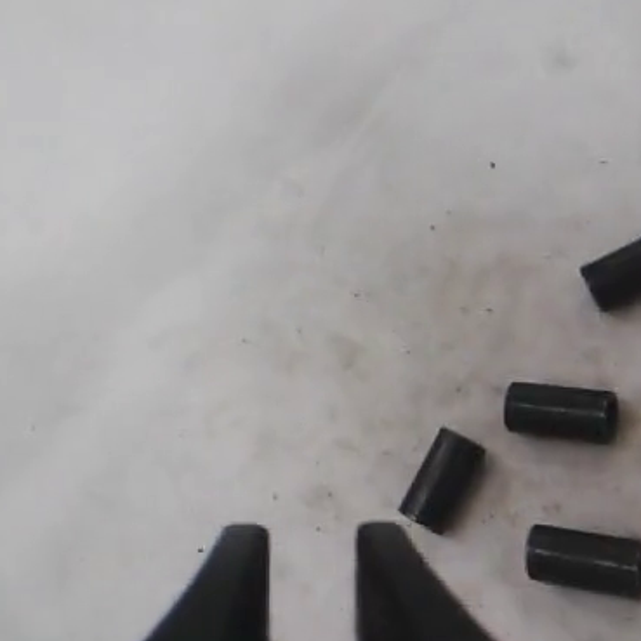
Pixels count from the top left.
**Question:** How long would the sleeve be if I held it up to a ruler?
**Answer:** 3.4 cm.

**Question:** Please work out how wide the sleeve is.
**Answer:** 1.9 cm.

